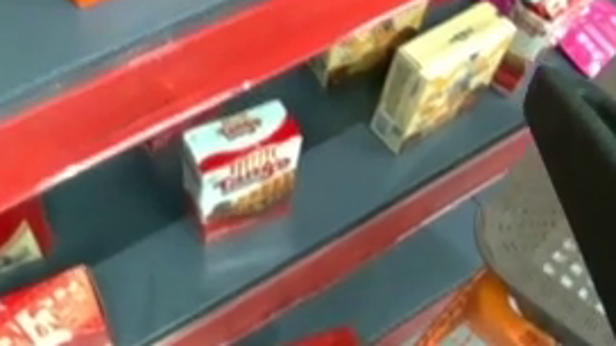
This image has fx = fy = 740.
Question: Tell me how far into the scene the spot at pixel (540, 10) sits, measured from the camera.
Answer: 774 millimetres

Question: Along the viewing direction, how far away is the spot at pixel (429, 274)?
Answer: 1231 millimetres

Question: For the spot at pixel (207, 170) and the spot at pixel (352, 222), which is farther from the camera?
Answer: the spot at pixel (352, 222)

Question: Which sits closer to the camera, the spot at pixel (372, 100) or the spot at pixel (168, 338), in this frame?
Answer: the spot at pixel (168, 338)

